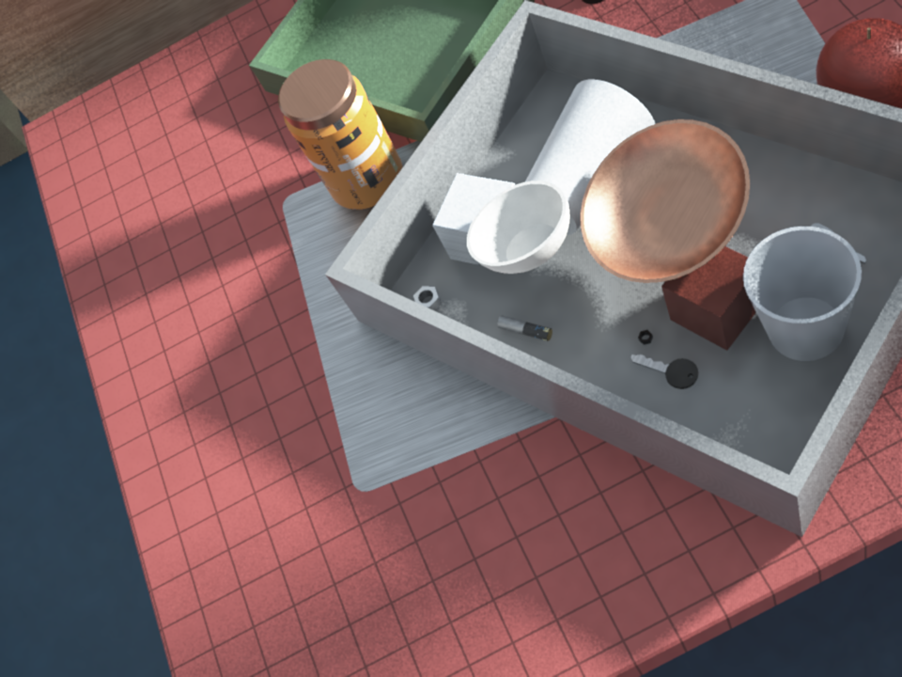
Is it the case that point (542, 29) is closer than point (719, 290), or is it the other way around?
point (719, 290)

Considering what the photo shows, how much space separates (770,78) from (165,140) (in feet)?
1.932

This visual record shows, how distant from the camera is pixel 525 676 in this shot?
825 mm

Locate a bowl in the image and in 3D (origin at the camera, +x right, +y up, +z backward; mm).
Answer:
(520,228), at (54, 87, -943)

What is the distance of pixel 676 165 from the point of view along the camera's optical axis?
91.3 centimetres

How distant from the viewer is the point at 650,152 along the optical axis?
919 millimetres

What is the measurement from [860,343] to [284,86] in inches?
19.48

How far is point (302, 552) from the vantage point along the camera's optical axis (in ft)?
3.021

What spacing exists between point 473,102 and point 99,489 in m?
1.064

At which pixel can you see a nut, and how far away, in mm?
(426, 293), 994 mm

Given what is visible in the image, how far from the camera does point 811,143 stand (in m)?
0.947

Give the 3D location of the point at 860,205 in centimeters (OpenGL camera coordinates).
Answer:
(31.4, 10.2, -92.2)

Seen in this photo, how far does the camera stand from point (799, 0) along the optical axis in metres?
1.040

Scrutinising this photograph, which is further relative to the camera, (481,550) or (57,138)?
(57,138)

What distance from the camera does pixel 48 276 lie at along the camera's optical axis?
2.056 m

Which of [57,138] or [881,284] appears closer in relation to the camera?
[881,284]

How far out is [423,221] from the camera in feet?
3.322

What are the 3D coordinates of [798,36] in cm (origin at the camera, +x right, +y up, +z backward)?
(29.5, 25.6, -102.1)

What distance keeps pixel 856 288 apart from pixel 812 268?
0.065m
